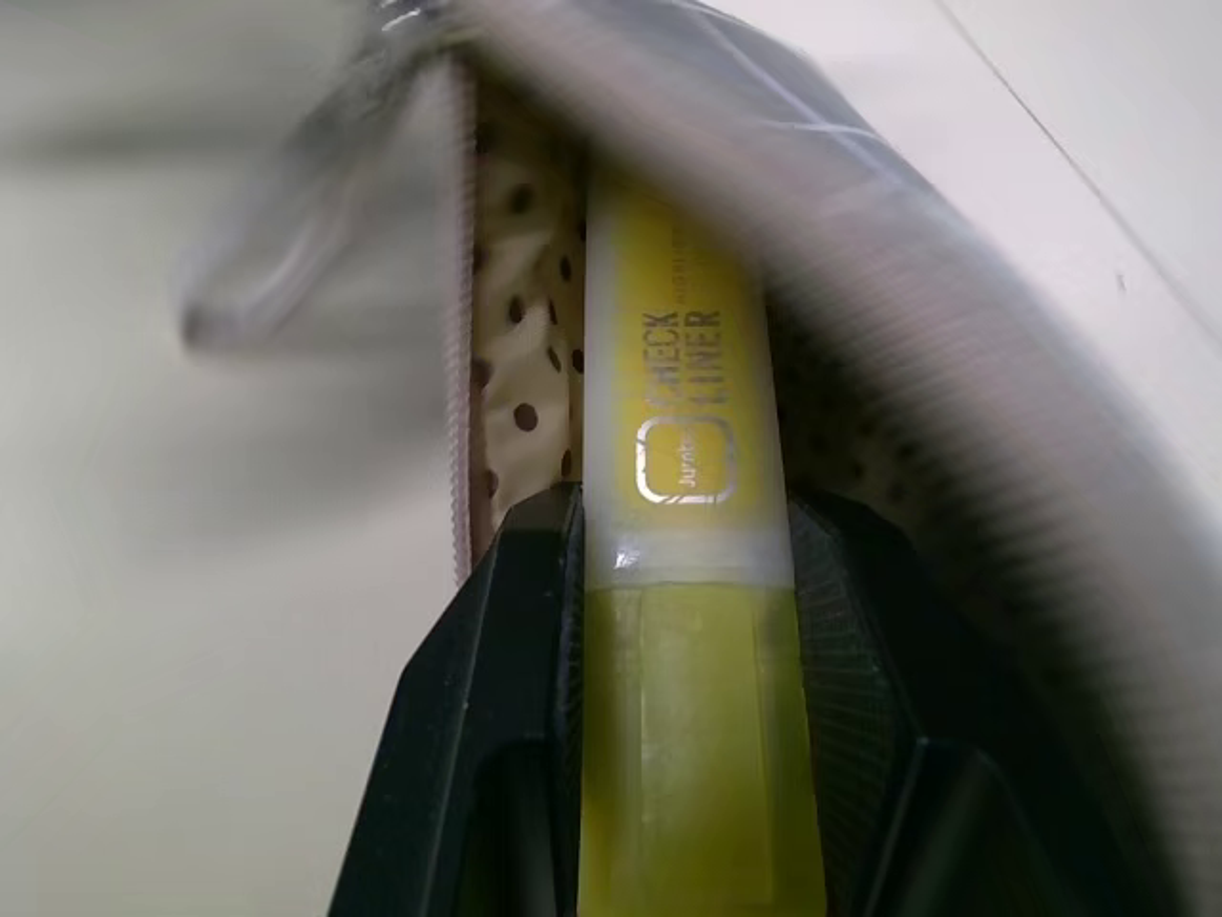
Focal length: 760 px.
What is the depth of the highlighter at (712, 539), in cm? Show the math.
True size ≈ 2.3 cm
Endpoints: (587, 539), (789, 539)
Size in pixels = 789 − 587 = 202 px
Depth = focal length × true size / size in pixels = 760 × 2.3 / 202 = 8.7 cm
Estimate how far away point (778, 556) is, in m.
0.086
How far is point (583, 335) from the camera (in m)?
0.103
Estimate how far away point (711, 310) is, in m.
0.096
